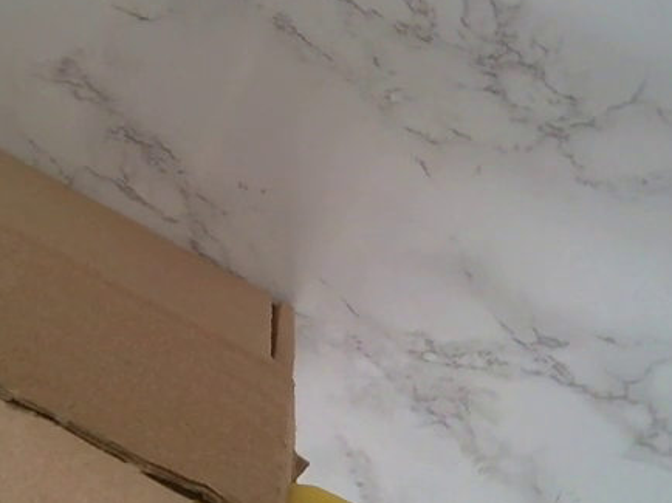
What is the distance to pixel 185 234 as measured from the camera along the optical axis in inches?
10.50

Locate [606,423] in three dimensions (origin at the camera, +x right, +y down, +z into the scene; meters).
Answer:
(0.124, 0.079, 0.289)

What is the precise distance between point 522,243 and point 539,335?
4.2 centimetres

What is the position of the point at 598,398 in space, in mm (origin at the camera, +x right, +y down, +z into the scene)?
(119, 68, 288)

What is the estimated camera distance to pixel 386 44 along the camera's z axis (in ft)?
0.892

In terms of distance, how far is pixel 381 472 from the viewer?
0.921ft

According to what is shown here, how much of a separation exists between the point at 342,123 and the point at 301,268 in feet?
0.218

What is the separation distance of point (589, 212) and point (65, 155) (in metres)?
0.234

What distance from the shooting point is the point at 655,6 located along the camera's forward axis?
0.925 ft

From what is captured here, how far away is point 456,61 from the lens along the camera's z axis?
275 mm

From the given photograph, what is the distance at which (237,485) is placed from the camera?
0.072 metres

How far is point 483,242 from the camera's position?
28.0cm

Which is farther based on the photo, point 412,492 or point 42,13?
point 412,492

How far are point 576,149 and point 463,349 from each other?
0.101 metres

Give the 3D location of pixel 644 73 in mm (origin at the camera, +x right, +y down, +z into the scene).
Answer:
(133, -77, 283)

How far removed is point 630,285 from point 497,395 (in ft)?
0.253

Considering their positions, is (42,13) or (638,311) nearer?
(42,13)

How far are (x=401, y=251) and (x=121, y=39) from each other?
15.4 centimetres

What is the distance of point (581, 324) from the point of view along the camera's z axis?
28.6 cm

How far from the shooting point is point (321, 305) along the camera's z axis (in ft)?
0.901
